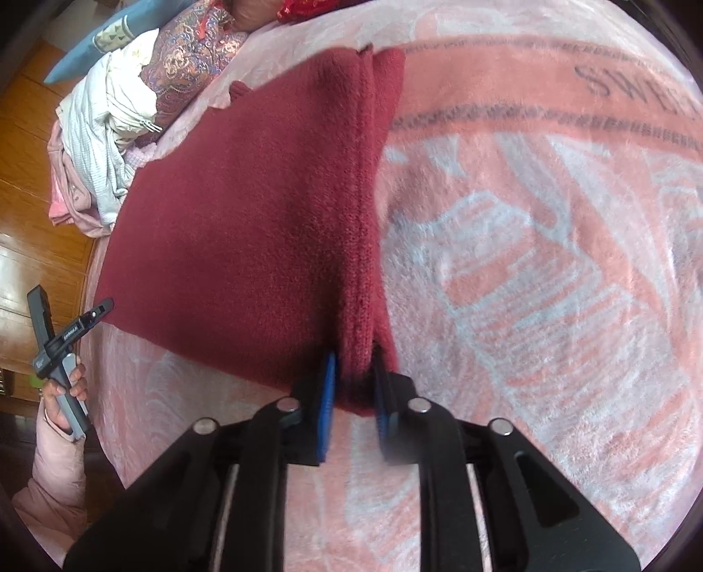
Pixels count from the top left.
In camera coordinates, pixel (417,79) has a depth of one hundred fifty-nine millimetres.
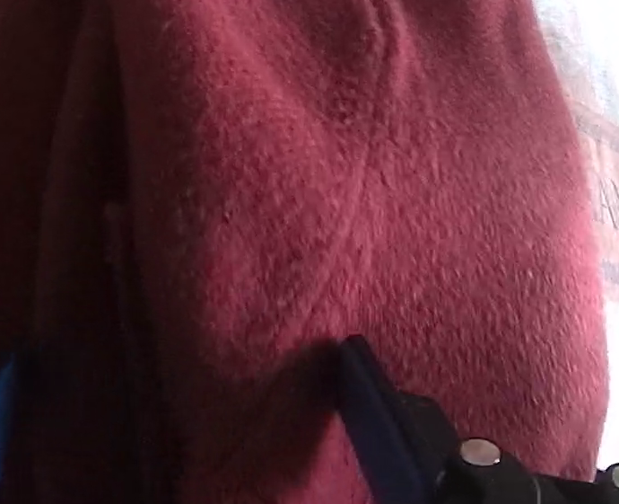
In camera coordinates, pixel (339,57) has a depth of one hundred thirty-nine millimetres.
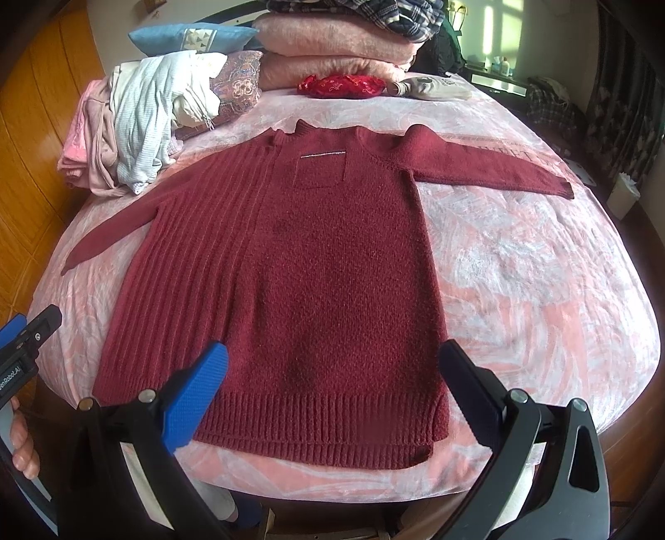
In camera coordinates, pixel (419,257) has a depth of two hundred ninety-seven millimetres.
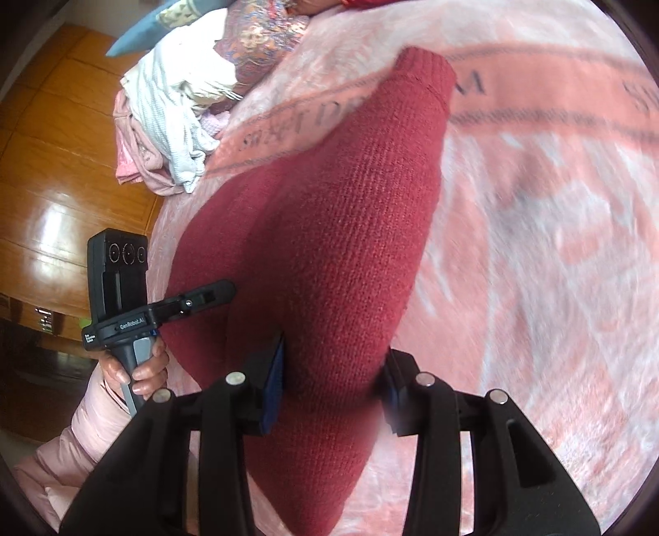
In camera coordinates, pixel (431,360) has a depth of one hundred forty-nine millimetres.
